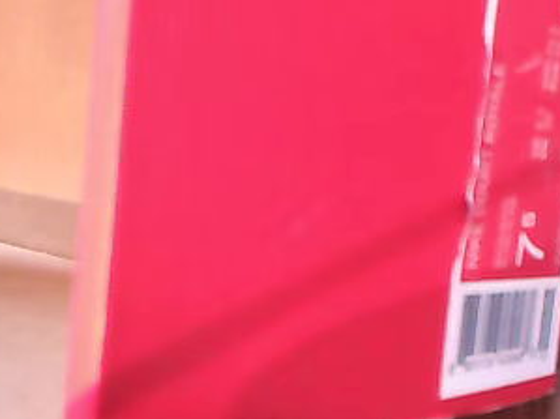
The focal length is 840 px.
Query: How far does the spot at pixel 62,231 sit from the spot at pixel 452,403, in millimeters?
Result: 200
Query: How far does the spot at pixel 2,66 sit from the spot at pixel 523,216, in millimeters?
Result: 250
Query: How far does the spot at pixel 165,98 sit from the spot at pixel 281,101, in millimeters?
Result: 17
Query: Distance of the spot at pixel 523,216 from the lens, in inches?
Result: 5.9
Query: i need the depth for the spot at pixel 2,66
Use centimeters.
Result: 33.9
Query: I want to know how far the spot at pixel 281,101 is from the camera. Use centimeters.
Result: 10.7
